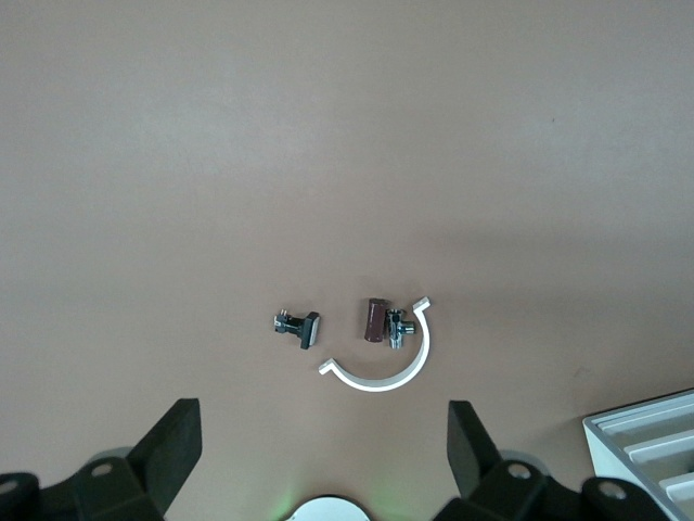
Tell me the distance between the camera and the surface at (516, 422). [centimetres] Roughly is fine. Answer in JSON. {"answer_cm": 68}
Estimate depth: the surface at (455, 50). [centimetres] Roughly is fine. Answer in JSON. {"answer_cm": 56}
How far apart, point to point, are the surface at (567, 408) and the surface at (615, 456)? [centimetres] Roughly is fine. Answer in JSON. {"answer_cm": 10}
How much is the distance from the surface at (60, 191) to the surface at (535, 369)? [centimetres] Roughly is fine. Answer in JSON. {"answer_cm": 77}
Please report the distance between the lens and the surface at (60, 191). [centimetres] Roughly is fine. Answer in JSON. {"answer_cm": 62}
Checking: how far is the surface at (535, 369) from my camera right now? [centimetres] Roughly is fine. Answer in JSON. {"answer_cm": 66}
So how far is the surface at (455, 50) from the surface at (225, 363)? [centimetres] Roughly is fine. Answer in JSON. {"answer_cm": 57}
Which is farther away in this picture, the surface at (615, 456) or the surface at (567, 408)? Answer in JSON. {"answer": "surface at (567, 408)"}
